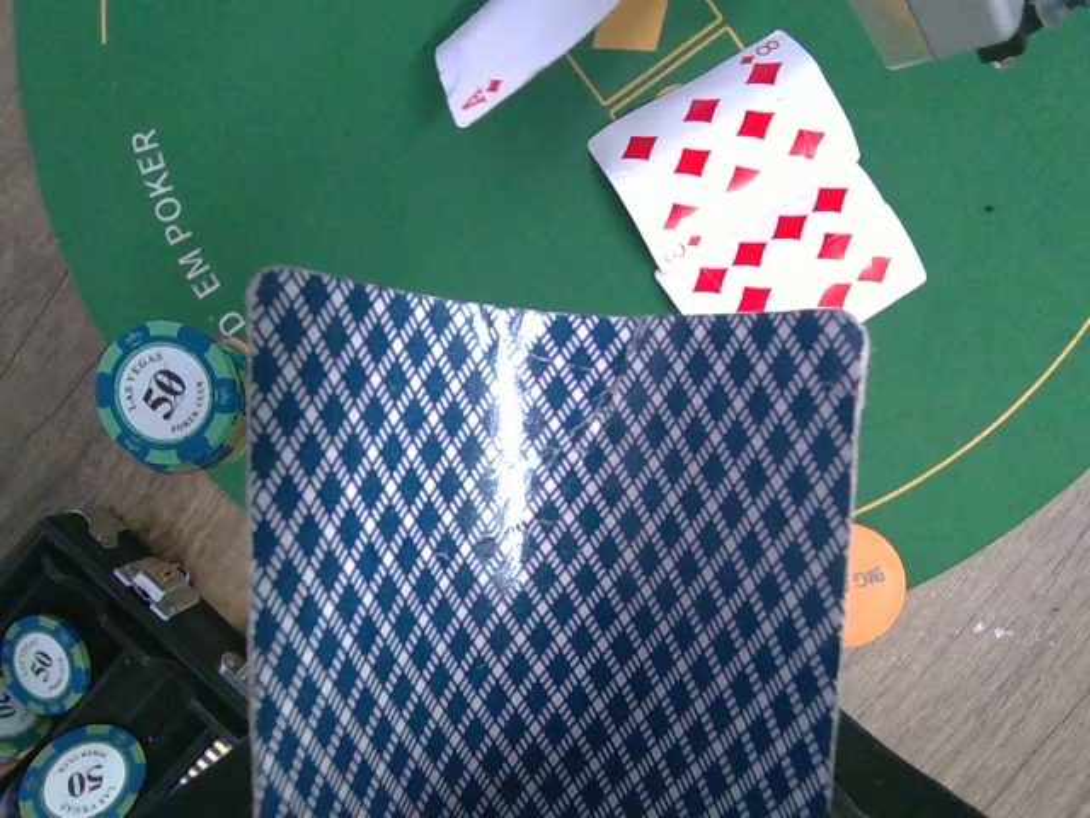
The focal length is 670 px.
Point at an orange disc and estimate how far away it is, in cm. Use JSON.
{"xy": [876, 570], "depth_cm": 25.2}
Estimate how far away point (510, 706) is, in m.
0.064
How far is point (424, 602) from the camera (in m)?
0.060
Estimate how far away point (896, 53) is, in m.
0.140
